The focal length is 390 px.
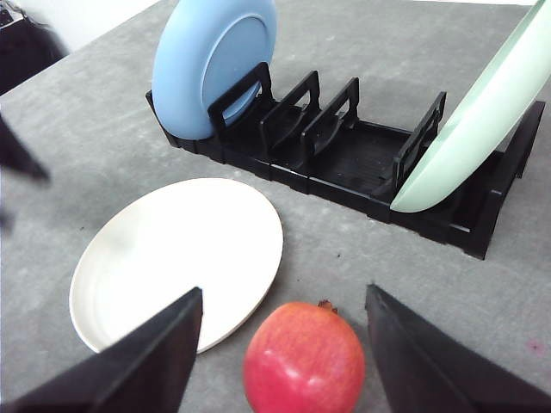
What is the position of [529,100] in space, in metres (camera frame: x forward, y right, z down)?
(0.223, 0.140, -0.060)

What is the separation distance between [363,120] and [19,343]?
1.414 feet

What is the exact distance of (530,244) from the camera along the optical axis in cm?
32.3

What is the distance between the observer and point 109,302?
1.220 feet

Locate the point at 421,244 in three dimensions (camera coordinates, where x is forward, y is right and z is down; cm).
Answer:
(34.4, 12.2, 3.5)

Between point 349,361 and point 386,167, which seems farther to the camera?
point 386,167

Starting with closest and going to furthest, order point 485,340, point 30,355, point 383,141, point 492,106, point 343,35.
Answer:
point 492,106 → point 485,340 → point 30,355 → point 383,141 → point 343,35

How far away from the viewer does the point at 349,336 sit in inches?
9.61

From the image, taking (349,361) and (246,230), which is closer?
(349,361)

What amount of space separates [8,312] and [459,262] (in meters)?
0.431

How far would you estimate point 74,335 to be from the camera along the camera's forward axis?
35.6 cm

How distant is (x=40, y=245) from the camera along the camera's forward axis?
17.59 inches

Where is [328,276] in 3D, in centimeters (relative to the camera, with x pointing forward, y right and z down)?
(34.2, 4.0, 6.3)

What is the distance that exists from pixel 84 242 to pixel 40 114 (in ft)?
1.181

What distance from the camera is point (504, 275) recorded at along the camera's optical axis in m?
0.310

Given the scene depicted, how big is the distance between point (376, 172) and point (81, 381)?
36.5cm

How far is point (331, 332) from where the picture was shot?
0.238 metres

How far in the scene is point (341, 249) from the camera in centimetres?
35.8

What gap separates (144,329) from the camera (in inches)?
3.74

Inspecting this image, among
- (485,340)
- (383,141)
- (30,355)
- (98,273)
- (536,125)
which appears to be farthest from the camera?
(383,141)

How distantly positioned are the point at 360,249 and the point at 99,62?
0.677 metres

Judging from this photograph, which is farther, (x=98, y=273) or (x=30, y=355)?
(x=98, y=273)
